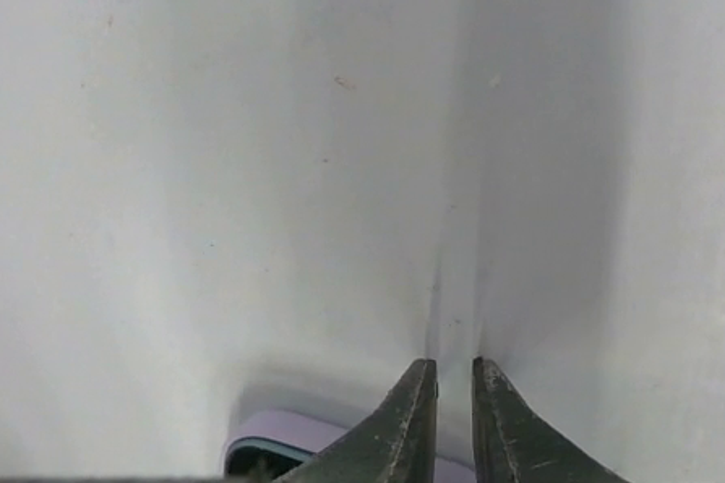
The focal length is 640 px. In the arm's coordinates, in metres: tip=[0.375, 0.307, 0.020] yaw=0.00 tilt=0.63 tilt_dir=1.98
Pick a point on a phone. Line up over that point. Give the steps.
Phone: at (273, 440)
Spot straight below the gripper: (466, 348)
Gap right in the image ≈ -0.052 m
Gap up in the image ≈ -0.029 m
Image right, in the arm's axes = (cos(yaw), sin(yaw)) = (cos(0.00), sin(0.00)) = (1.000, 0.000)
Image up, in the arm's axes = (-sin(yaw), cos(yaw)) = (0.000, 1.000)
Move = gap right × image right + gap up × image up = -0.052 × (1.000, 0.000) + (-0.029) × (0.000, 1.000) = (-0.052, -0.029) m
Goal = tip + move = (0.375, 0.307) + (-0.052, -0.029) = (0.323, 0.278) m
Distance to move = √((-0.052)² + (-0.029)²) = 0.060 m
Already lined up (within 0.02 m)? 0.060 ≥ 0.02, so no
